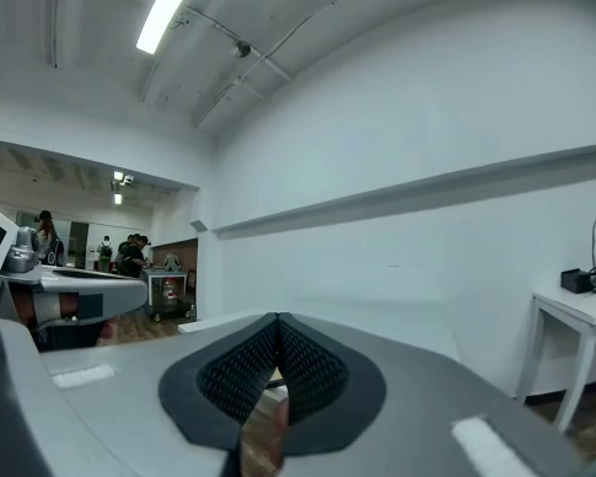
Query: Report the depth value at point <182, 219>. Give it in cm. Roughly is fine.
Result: 323
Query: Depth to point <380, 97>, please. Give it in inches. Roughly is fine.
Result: 41
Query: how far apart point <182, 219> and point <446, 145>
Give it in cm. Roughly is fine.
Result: 392
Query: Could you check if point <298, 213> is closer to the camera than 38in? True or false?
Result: false
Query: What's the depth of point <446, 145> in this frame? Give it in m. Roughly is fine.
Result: 0.82
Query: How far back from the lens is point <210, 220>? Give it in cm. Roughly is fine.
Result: 232
